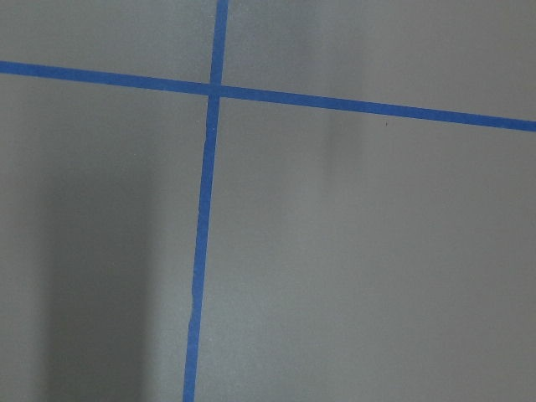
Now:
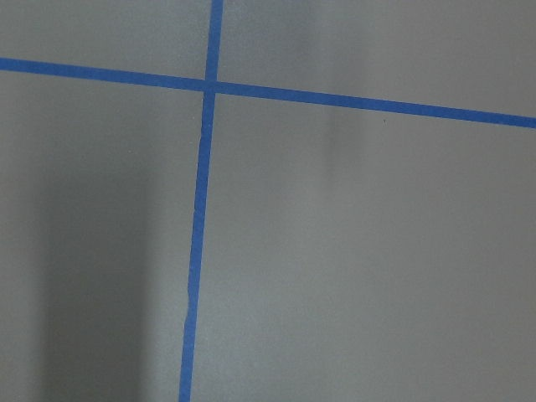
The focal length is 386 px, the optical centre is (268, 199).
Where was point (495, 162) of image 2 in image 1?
[495, 165]
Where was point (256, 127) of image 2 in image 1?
[260, 131]
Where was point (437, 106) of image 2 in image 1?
[438, 110]
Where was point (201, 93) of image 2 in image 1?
[206, 97]
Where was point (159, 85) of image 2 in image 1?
[164, 89]
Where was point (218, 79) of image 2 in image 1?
[222, 84]
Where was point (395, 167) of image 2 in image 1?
[397, 169]
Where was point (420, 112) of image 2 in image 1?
[421, 116]
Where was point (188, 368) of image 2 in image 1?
[192, 369]
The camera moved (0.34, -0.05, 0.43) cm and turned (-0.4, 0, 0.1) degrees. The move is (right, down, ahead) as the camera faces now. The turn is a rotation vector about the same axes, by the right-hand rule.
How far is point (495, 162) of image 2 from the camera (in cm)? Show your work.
In image 1: (495, 165)
Lens distortion: small
Without the rotation = (495, 165) rotated by (0.4, 0, -0.1) degrees = (495, 162)
Shift in x = 495 − 495 = 0 px, too small to triangulate
Estimated depth ≈ 37.0 cm
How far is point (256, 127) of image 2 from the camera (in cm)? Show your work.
In image 1: (260, 131)
Lens distortion: small
Without the rotation = (260, 131) rotated by (0.4, 0, -0.1) degrees = (260, 128)
Shift in x = 260 − 256 = 4 px, too small to triangulate
Estimated depth ≈ 34.2 cm
